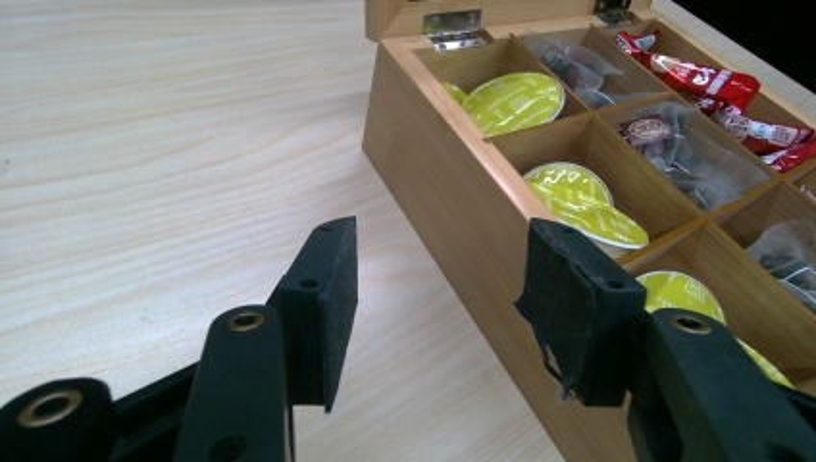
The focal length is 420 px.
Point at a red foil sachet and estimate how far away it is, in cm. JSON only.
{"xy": [726, 85], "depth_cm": 22.2}
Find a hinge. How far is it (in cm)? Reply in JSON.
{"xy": [455, 31], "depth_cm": 22.6}
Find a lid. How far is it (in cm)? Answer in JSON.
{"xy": [403, 24], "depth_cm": 20.9}
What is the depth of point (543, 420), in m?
0.182
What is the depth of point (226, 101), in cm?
26.6
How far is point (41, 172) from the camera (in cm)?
20.9
